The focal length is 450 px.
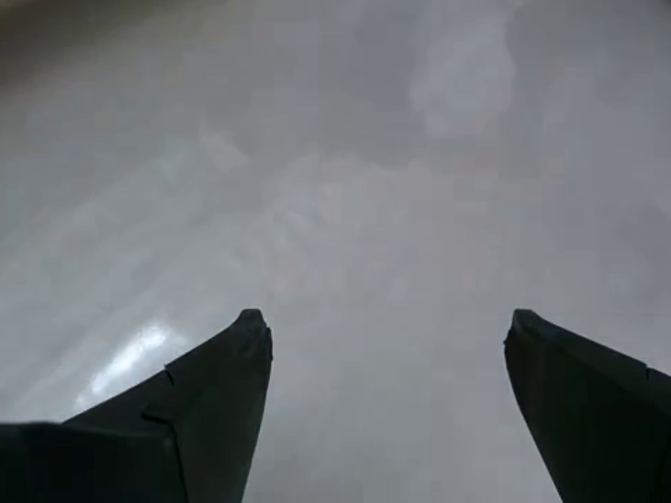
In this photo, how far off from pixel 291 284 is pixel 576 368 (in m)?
0.16

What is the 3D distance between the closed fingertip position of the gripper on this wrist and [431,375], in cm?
12.1

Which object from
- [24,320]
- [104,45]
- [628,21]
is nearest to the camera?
[24,320]

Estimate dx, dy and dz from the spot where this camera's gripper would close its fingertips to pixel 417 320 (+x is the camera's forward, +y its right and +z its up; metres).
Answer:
(0.119, 0.029, -0.015)

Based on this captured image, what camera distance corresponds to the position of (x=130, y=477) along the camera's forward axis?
5.0 centimetres

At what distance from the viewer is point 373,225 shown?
243mm

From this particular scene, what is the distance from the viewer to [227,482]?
0.08 metres

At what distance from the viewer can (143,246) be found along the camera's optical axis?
8.26 inches

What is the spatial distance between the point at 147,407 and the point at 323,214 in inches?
7.16

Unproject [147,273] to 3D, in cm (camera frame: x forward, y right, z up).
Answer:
(20.6, -8.5, -1.0)

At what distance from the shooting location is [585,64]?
13.52 inches

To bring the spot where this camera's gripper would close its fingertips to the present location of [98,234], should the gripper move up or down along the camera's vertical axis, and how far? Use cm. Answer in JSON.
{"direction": "up", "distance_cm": 2.8}

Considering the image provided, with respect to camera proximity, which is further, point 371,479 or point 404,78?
point 404,78

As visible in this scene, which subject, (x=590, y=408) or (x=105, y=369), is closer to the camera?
(x=590, y=408)

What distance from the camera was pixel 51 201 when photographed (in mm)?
208

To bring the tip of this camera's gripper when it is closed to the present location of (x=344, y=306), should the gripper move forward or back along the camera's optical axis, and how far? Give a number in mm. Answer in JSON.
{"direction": "forward", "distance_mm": 112}

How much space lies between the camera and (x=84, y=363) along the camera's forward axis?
0.609 feet

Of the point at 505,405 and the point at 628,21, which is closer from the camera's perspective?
the point at 505,405

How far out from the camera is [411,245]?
9.61 inches

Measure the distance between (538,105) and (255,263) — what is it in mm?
230

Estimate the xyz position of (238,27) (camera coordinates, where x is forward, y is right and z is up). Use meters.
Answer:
(0.275, -0.059, 0.136)

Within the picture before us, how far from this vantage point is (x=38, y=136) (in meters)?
0.22

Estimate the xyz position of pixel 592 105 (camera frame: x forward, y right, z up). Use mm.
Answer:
(327, 189, 107)

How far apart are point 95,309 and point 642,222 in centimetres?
32.4

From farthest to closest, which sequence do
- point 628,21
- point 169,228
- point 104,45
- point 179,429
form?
point 628,21
point 104,45
point 169,228
point 179,429

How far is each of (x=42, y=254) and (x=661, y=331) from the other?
1.084 ft

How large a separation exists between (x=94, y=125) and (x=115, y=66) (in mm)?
39
